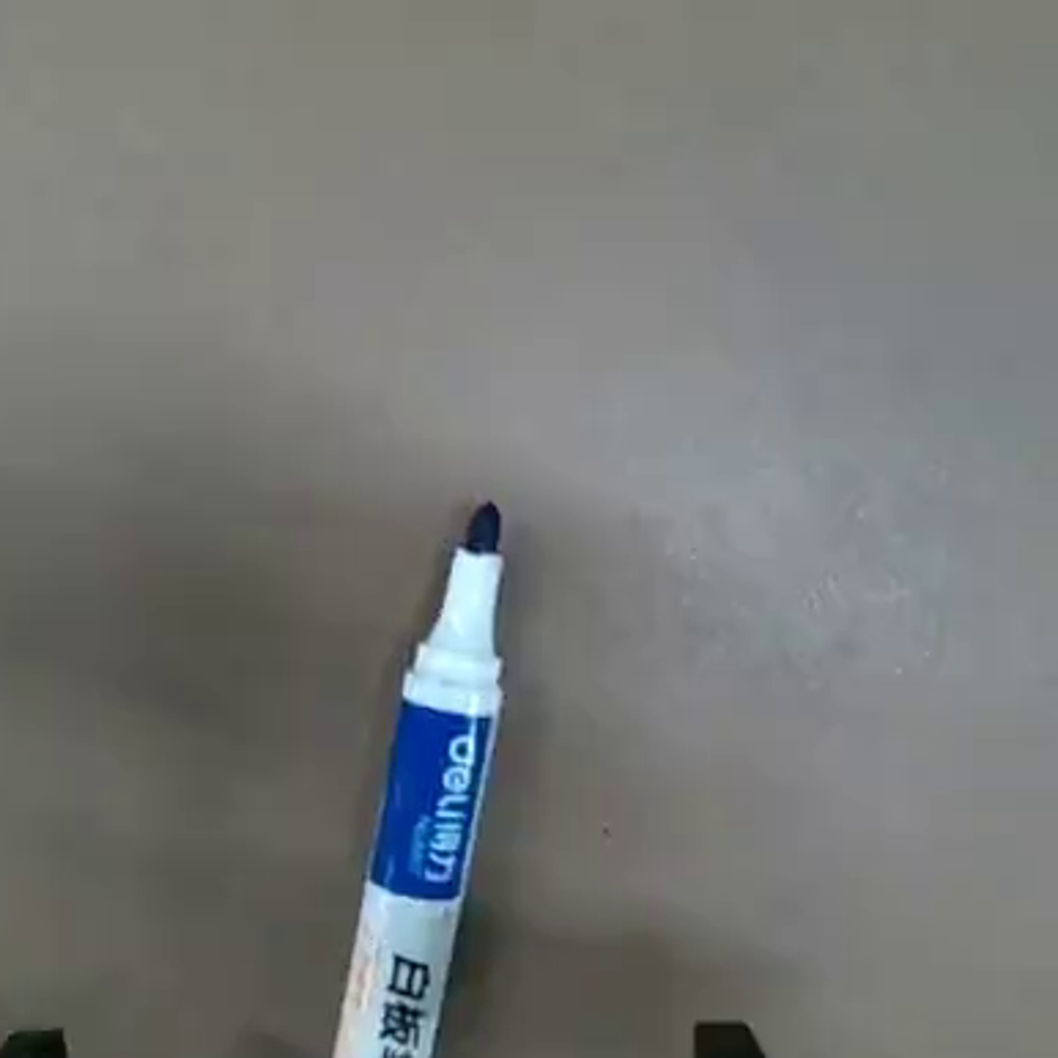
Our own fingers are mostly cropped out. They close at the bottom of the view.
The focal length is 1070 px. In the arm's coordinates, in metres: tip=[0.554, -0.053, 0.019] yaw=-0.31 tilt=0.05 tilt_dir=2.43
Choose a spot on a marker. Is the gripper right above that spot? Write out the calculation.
Marker: pixel (407, 919)
Spot straight below the gripper: (394, 1022)
Gap right in the image ≈ 0.002 m
Gap up in the image ≈ 0.016 m
Image right, in the arm's axes = (cos(yaw), sin(yaw)) = (cos(-0.31), sin(-0.31)) = (0.952, -0.305)
Image up, in the arm's axes = (-sin(yaw), cos(yaw)) = (0.305, 0.952)
Move = gap right × image right + gap up × image up = 0.002 × (0.952, -0.305) + 0.016 × (0.305, 0.952) = (0.007, 0.015) m
Goal = tip + move = (0.554, -0.053) + (0.007, 0.015) = (0.561, -0.038) m
Length of the move = √(0.007² + 0.015²) = 0.017 m
Lined up (within 0.02 m)? 0.017 < 0.02, so yes
